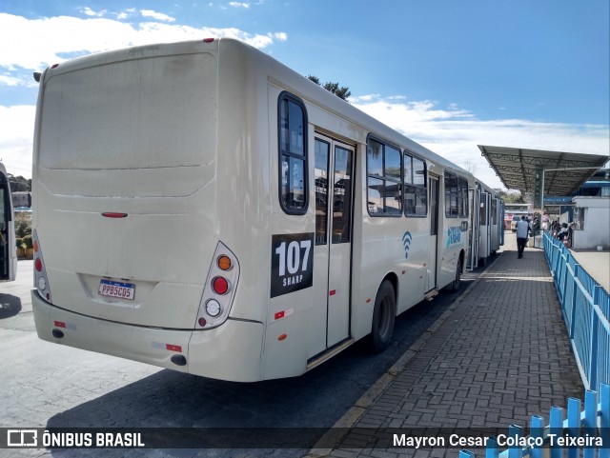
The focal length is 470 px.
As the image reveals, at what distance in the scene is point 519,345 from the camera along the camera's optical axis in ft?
23.3

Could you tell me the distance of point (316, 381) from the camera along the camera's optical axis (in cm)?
561

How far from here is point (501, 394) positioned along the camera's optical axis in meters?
5.11

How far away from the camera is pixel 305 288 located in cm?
439

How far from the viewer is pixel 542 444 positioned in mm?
2447

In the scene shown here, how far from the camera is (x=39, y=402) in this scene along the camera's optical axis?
476cm

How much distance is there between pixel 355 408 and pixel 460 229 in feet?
26.3

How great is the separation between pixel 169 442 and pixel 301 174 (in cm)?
262

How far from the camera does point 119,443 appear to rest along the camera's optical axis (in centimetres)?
401

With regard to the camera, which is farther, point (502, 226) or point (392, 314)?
point (502, 226)

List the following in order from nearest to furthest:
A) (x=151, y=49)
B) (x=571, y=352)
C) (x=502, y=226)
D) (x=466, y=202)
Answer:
(x=151, y=49), (x=571, y=352), (x=466, y=202), (x=502, y=226)

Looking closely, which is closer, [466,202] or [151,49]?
[151,49]

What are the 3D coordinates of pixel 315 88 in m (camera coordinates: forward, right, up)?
(4.66, 0.10, 1.40)

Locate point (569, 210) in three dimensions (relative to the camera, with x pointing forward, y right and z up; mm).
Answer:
(37031, 20817, 1425)

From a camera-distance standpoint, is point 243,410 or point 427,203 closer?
point 243,410

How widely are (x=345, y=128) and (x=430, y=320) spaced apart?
510 centimetres

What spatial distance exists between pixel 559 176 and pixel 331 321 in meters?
42.0

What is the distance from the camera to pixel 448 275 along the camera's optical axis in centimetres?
1070

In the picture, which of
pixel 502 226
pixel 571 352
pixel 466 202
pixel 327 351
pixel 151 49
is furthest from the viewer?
pixel 502 226

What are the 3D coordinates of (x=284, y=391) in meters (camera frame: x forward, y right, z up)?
(5.22, -0.23, -1.81)

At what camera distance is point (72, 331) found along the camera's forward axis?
4371mm

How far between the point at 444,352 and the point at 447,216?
414cm

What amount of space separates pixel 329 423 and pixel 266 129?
2.80 m
